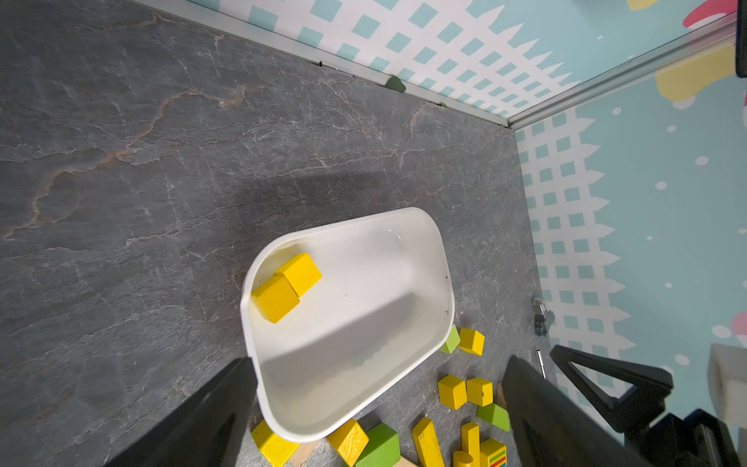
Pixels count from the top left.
Can you see if the yellow block @ (302, 273) is left of the fingertips? Answer: yes
distance gripper fingertips→the white tray @ (372, 320) (cm)? Leave out the unit. Answer: 24.7
What forward advance puts the fingertips level with the yellow block @ (302, 273) (cm)? Leave out the unit. Answer: 15.0
